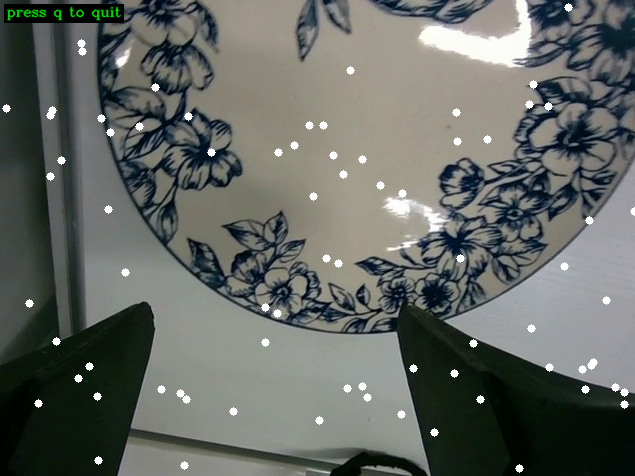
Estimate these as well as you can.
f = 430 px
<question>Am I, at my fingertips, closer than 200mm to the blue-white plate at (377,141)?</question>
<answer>yes</answer>
